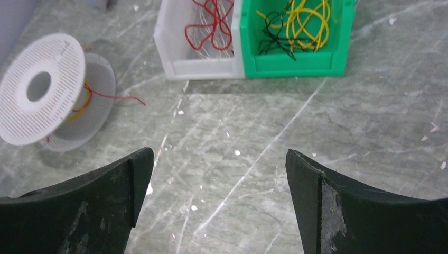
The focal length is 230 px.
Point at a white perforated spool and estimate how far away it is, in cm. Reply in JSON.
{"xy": [52, 56], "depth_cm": 38.6}
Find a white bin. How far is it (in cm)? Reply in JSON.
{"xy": [184, 68], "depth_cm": 32.8}
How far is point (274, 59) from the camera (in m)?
0.280
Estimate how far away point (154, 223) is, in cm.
32.2
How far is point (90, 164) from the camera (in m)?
0.384
